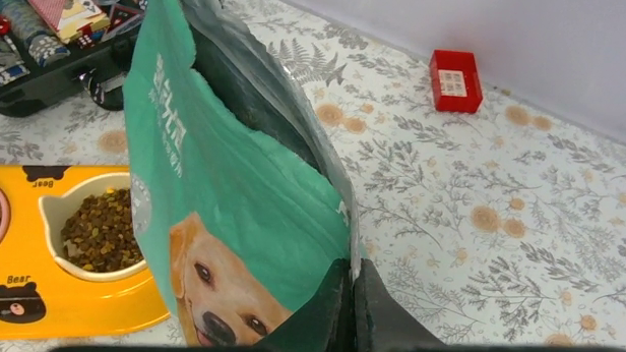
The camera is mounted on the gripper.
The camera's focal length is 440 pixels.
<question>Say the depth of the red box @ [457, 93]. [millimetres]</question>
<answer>It's about 666 millimetres away.</answer>
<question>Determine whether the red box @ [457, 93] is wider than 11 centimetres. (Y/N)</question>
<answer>N</answer>
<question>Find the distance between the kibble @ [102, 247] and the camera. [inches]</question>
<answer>About 17.9 inches from the camera.</answer>
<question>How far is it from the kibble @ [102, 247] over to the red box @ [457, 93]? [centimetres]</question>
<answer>It's about 51.8 centimetres.</answer>
